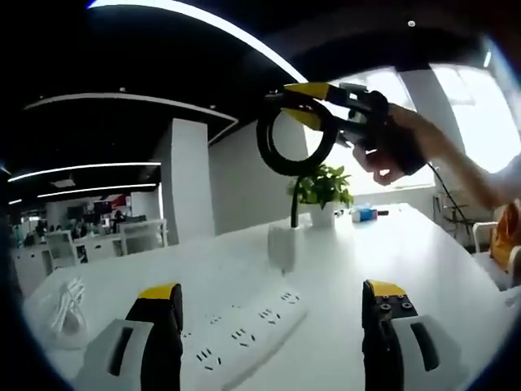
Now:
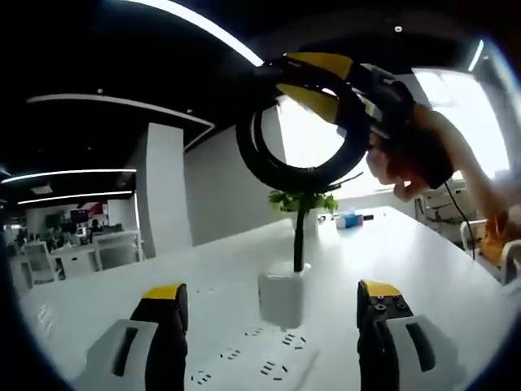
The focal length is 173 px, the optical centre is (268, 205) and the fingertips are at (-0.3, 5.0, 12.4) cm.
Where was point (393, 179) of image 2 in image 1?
[371, 169]
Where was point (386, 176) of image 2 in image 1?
[366, 167]
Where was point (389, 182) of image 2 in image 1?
[369, 171]
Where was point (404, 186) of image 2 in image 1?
[381, 175]
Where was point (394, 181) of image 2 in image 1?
[372, 170]
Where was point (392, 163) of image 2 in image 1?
[372, 157]
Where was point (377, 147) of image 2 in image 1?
[357, 145]
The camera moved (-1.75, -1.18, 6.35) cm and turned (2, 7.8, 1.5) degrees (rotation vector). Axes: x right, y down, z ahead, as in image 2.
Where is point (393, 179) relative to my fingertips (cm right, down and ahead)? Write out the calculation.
In image 1: (371, 169)
Lens distortion: too large to triangulate
Depth by eye: about 13.5 cm
Right of the camera: about 12.2 cm
Down from the camera: about -2.5 cm
Offset = (right, down, depth) - fingertips = (12.2, -2.5, 13.5) - (-0.3, 5.0, 12.4) = (12.5, -7.5, 1.1) cm
Between the fingers? no
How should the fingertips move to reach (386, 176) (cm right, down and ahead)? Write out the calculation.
In image 1: (366, 167)
Lens distortion: too large to triangulate
Depth by eye: about 13.8 cm
Right of the camera: about 11.5 cm
Down from the camera: about -2.8 cm
Offset = (right, down, depth) - fingertips = (11.5, -2.8, 13.8) - (-0.3, 5.0, 12.4) = (11.8, -7.8, 1.4) cm
Between the fingers? no
